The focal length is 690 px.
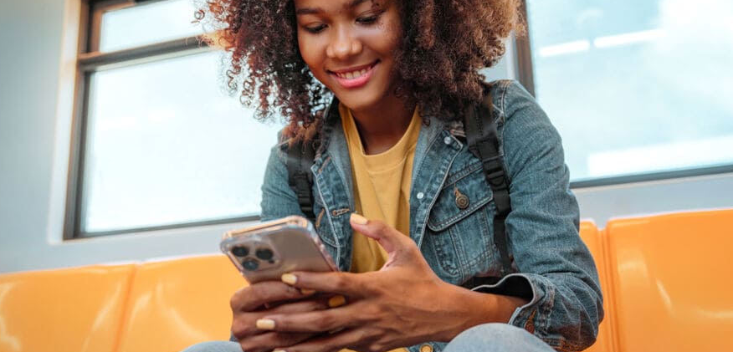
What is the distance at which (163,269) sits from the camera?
206 centimetres

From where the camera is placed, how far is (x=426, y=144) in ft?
4.11

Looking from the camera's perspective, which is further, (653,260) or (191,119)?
(191,119)

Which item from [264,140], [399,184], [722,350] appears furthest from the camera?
[264,140]

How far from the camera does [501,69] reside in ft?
8.55

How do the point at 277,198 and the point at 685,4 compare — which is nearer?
the point at 277,198

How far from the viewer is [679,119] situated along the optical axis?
2.54 metres

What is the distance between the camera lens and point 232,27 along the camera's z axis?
149 cm

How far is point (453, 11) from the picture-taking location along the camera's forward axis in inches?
52.3

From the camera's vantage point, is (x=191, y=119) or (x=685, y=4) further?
(x=191, y=119)

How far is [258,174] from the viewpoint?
3050 mm

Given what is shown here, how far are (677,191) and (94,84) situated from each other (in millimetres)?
2663

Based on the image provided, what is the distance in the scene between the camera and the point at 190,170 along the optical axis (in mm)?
3164

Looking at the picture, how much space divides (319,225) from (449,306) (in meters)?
0.45

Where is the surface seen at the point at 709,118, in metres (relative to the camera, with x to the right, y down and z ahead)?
(1.21, -0.20, 2.51)

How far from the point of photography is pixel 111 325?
1998 mm

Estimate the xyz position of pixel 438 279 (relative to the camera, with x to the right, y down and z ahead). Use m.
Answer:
(0.09, 0.14, 0.90)

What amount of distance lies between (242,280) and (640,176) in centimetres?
147

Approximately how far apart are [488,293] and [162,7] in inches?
113

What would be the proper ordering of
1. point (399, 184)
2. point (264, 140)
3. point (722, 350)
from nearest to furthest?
point (399, 184)
point (722, 350)
point (264, 140)

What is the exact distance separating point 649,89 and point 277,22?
1.72 m

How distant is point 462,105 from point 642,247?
70 cm

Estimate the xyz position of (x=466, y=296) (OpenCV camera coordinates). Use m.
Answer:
(0.13, 0.16, 0.92)
